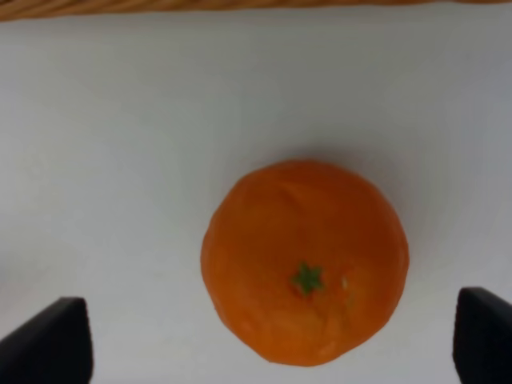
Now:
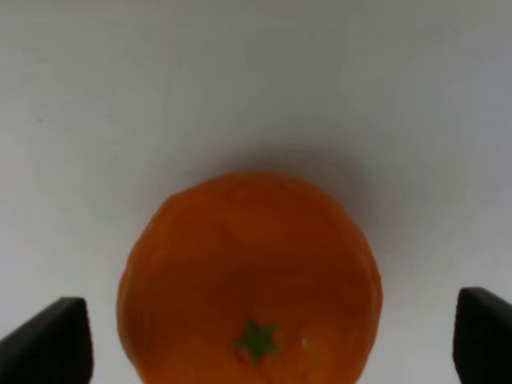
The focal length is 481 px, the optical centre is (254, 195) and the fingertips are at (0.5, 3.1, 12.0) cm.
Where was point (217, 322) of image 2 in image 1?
[276, 264]
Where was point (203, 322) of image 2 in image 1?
[266, 263]
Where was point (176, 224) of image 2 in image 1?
[247, 191]
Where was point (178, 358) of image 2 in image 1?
[244, 290]
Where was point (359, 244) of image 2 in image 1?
[391, 216]
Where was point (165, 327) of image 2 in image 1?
[235, 266]
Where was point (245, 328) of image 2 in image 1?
[299, 269]
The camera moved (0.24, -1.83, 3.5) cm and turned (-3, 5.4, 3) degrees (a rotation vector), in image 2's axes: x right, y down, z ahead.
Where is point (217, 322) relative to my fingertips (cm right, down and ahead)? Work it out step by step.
In image 1: (276, 264)
Lens distortion: small
Without the rotation = (276, 264) rotated by (3, -5.4, -3) degrees = (234, 238)
Shift in y = 238 − 322 = -84 px
Pixels from centre = 238 − 195 = 43 px
Depth = (focal length × move down − pixels from centre × move ahead) ÷ shift = (481 × (-1.83) − 43 × 3.5) ÷ (-84) = (-880.23 − 150.5) ÷ (-84) = -1030.73 ÷ (-84) = 12.3 cm
Right of the camera = (x − centre x) × depth ÷ focal length = (217 − 254) × 12.3 ÷ 481 = -0.9 cm
Down from the camera = (y − centre y) × depth ÷ focal length = (322 − 195) × 12.3 ÷ 481 = 3.2 cm
Offset = (right, down, depth) − fingertips = (-0.9, 3.2, 12.3) − (0.5, 3.1, 12.0) = (-1.4, 0.1, 0.3) cm
If I closed now, would that point be between the fingertips? yes
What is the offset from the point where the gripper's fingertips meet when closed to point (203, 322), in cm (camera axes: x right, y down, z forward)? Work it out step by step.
In image 1: (266, 263)
Lens distortion: small
Without the rotation = (266, 263) rotated by (3, -5.4, -3) degrees = (224, 238)
Shift in y = 238 − 322 = -84 px
Pixels from centre = 238 − 195 = 43 px
Depth = (focal length × move down − pixels from centre × move ahead) ÷ shift = (481 × (-1.83) − 43 × 3.5) ÷ (-84) = (-880.23 − 150.5) ÷ (-84) = -1030.73 ÷ (-84) = 12.3 cm
Right of the camera = (x − centre x) × depth ÷ focal length = (203 − 254) × 12.3 ÷ 481 = -1.3 cm
Down from the camera = (y − centre y) × depth ÷ focal length = (322 − 195) × 12.3 ÷ 481 = 3.2 cm
Offset = (right, down, depth) − fingertips = (-1.3, 3.2, 12.3) − (0.5, 3.1, 12.0) = (-1.8, 0.1, 0.3) cm
If I closed now, would that point be between the fingertips? yes
